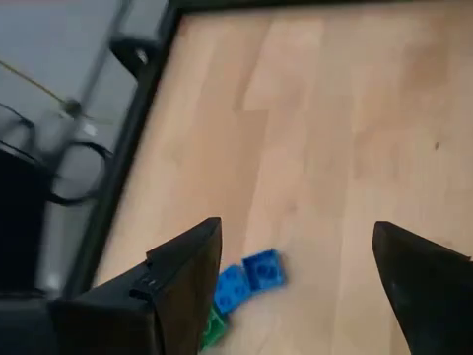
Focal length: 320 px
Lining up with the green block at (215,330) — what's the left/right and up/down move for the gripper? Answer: Left 6.1 cm and down 16.2 cm
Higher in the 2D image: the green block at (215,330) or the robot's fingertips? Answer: The robot's fingertips
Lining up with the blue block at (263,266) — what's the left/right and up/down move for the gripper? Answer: Left 2.0 cm and down 11.5 cm
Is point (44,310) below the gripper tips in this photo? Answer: Yes
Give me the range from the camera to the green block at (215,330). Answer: 27.6 cm
